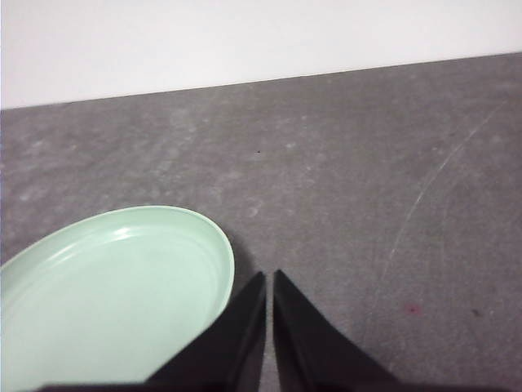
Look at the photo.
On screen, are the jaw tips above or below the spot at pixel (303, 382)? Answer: In the shot, the jaw tips are above the spot at pixel (303, 382).
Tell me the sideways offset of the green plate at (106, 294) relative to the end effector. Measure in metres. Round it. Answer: Just about 0.13 metres to the left.
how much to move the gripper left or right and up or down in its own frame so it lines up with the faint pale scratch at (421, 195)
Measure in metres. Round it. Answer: Shift 0.14 metres to the right and 0.05 metres down.
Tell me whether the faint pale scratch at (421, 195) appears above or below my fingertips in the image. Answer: The faint pale scratch at (421, 195) appears above the fingertips in the image.
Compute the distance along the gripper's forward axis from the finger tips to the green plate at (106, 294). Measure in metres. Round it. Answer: Estimated 0.14 metres.
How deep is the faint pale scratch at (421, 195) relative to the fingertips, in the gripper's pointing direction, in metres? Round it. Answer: 0.22 metres more.
